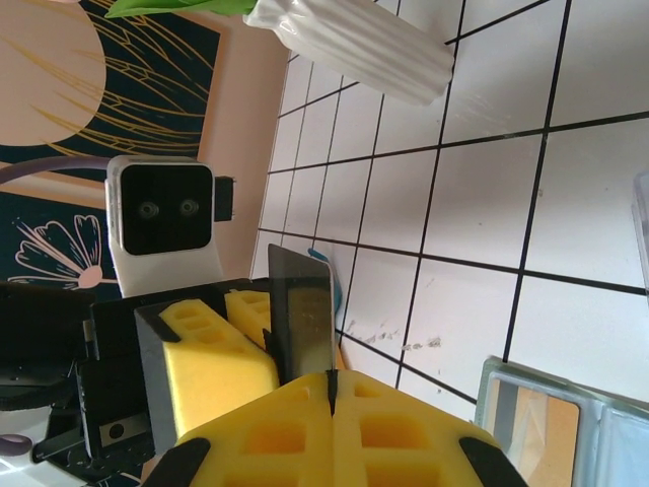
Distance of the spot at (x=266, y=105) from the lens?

29.6 inches

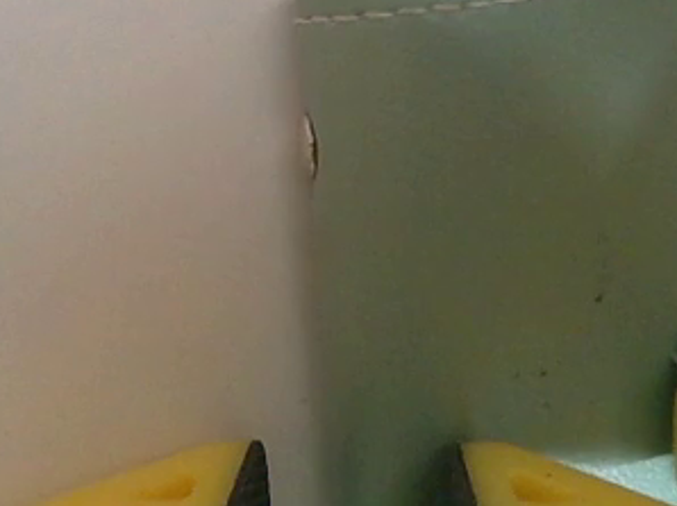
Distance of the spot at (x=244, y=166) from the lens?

3.6 inches

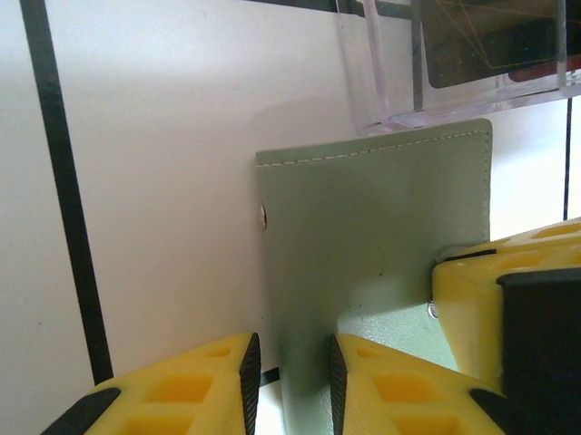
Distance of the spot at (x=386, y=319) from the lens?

3.9 inches

